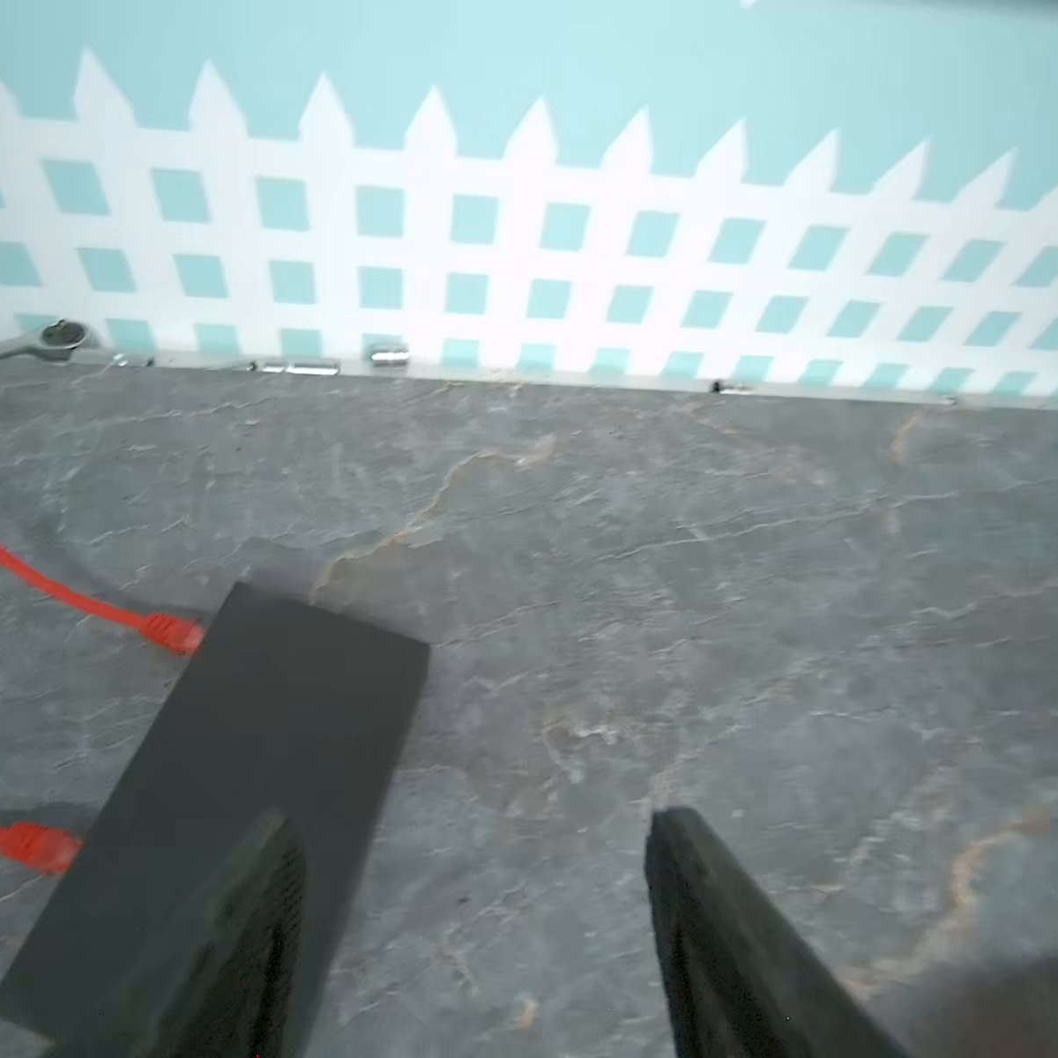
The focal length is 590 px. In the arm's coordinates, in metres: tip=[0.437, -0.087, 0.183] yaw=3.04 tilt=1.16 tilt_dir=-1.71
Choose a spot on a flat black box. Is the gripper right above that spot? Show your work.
Flat black box: pixel (251, 733)
Going straight down, the gripper lands at: (419, 961)
Offset right in the picture ≈ -0.075 m
Offset up in the picture ≈ 0.071 m
Picture right, in the arm's axes = (cos(yaw), sin(yaw)) = (cos(3.04), sin(3.04)) = (-0.995, 0.101)
Picture up, in the arm's axes = (-sin(yaw), cos(yaw)) = (-0.101, -0.995)
Move = offset right * picture right + offset up * picture up = -0.075 * (-0.995, 0.101) + 0.071 * (-0.101, -0.995) = (0.067, -0.078) m
Goal = tip + move = (0.437, -0.087) + (0.067, -0.078) = (0.504, -0.165) m
Length of the move = sqrt(0.067^2 + (-0.078)^2) = 0.103 m
Lined up (within 0.02 m)? 0.103 >= 0.02, so no
